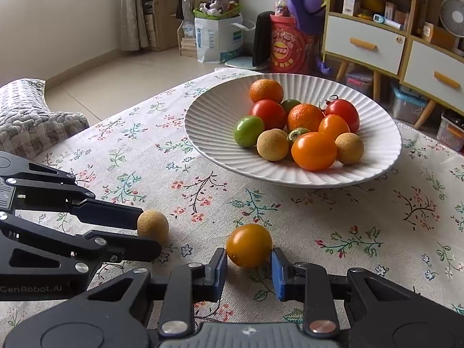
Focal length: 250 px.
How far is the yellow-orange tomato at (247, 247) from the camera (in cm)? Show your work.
Physical span ≈ 2.6 cm
Edges: (240, 266), (257, 224)
Span in pixels = sqrt((257 - 240)^2 + (266 - 224)^2) = 45 px
Depth = focal length * physical span / span in pixels = 250 * 2.6 / 45 = 14.4 cm
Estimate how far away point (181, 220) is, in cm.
19.2
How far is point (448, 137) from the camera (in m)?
0.822
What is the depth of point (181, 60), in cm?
152.5
